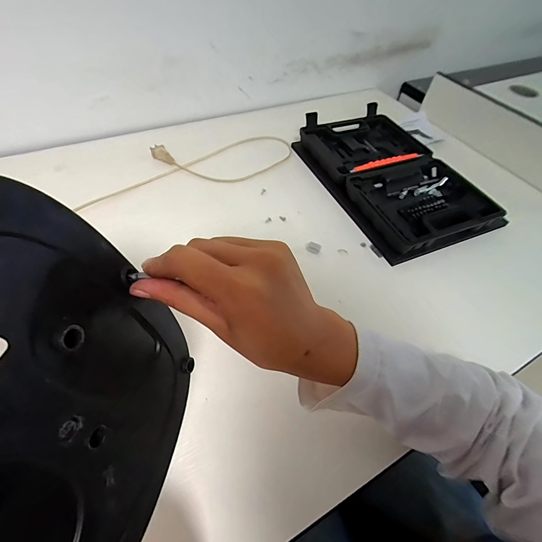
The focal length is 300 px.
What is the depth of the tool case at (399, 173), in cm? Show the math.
Opposite edges: (305, 113), (459, 242)
True span ≈ 37.6 cm
Span in pixels = √((459 − 305)² + (242 − 113)²) = 201 px
Distance from the camera = focal length × true span / span in pixels = 300 × 37.6 / 201 = 56.1 cm
